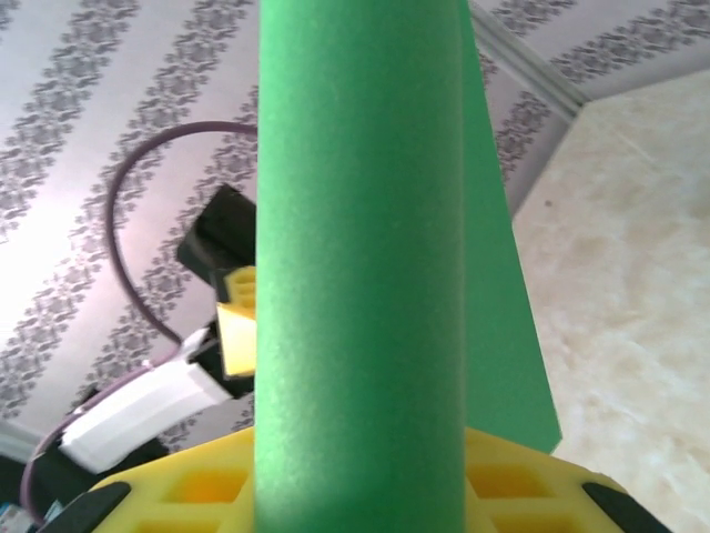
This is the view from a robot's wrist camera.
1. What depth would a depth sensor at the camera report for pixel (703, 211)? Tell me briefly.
From where the picture was taken, pixel (703, 211) is about 459 millimetres away.
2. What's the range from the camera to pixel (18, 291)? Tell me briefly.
Along the camera's viewing axis, pixel (18, 291) is 691 millimetres out.
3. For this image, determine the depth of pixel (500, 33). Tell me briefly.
The depth of pixel (500, 33) is 757 millimetres.
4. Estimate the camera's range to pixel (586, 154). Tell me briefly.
The depth of pixel (586, 154) is 705 millimetres.
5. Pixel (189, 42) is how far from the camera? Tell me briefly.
Relative to the camera, pixel (189, 42) sits at a depth of 671 millimetres.
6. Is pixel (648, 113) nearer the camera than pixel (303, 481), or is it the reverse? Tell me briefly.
Between pixel (303, 481) and pixel (648, 113), the nearer to the camera turns out to be pixel (303, 481).
